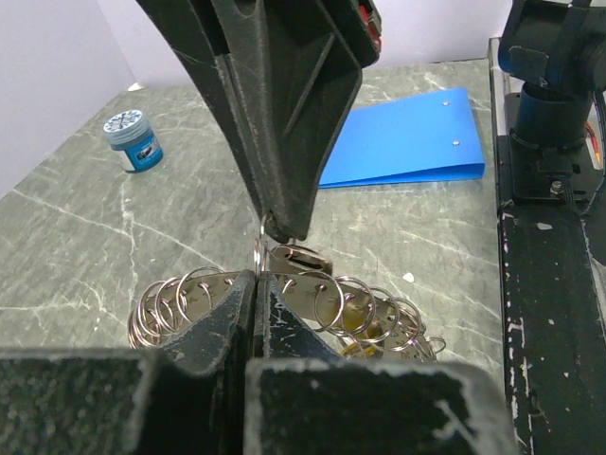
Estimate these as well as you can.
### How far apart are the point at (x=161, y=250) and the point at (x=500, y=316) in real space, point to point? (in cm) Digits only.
34.3

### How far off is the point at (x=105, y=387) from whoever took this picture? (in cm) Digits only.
3.1

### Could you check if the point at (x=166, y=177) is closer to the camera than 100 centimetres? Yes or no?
yes

